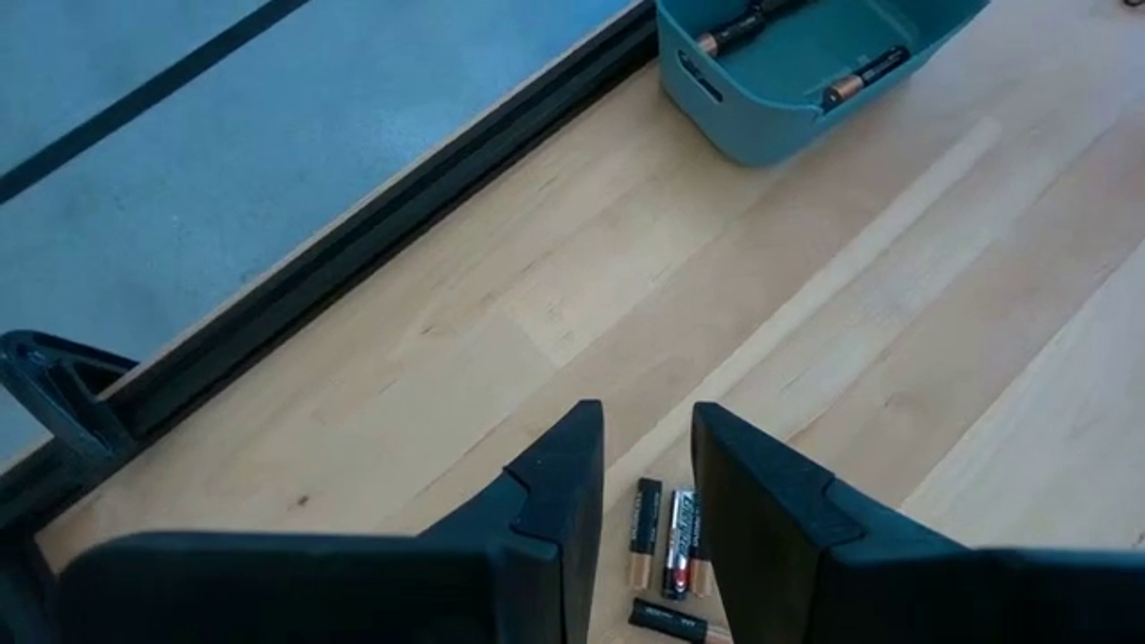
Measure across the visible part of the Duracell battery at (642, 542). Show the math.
Real size ≈ 4.3 cm
Opposite edges: (638, 589), (649, 480)
Apparent size = √((649 − 638)² + (589 − 480)²) = 110 px
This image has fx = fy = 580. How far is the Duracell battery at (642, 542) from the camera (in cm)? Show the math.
Distance from the camera = focal length × real size / apparent size = 580 × 4.3 / 110 = 22.7 cm
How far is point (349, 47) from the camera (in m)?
1.377
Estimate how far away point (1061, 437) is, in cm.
24.9
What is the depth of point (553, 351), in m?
0.267
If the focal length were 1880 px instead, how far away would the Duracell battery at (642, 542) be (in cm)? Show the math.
Distance from the camera = focal length × real size / apparent size = 1880 × 4.3 / 110 = 73.5 cm
